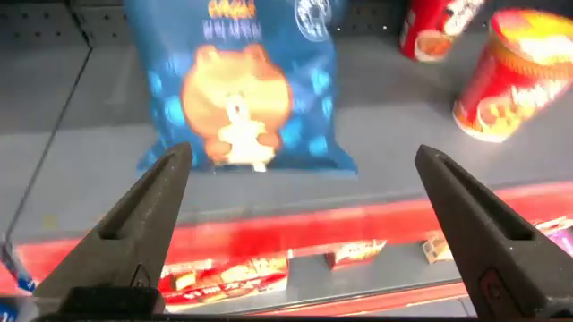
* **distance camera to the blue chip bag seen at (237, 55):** 0.224 m
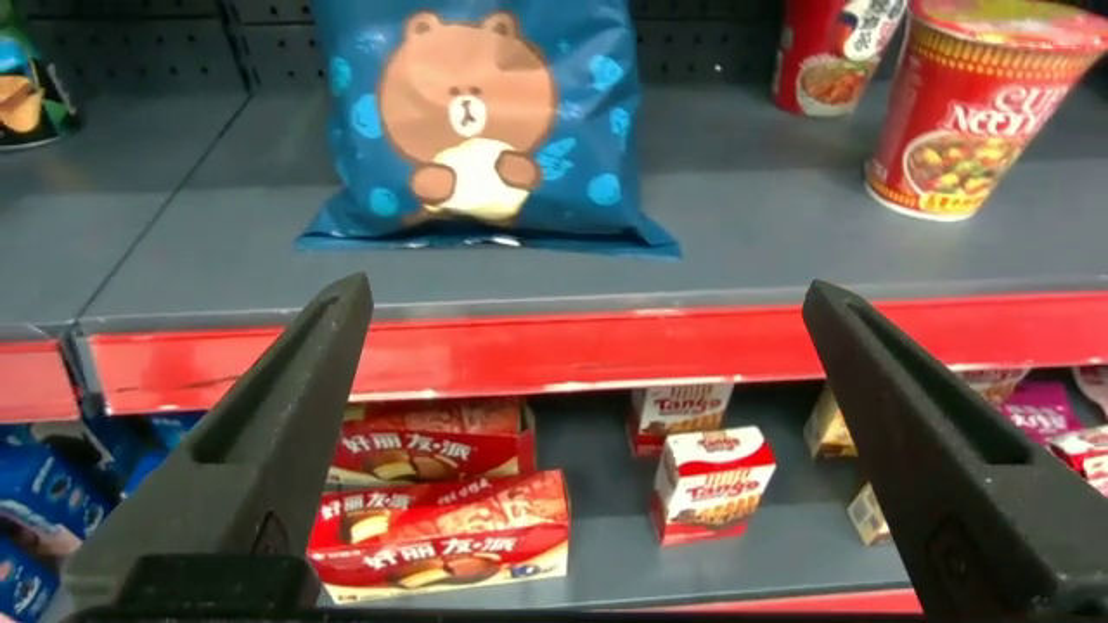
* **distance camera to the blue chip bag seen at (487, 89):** 0.274 m
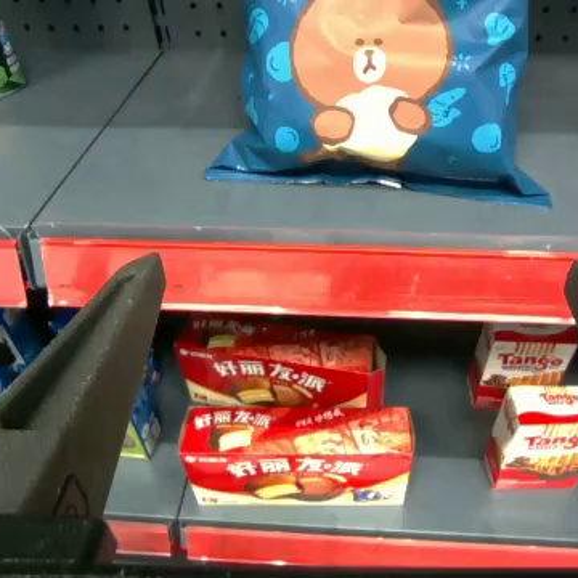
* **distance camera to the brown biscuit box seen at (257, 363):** 0.626 m
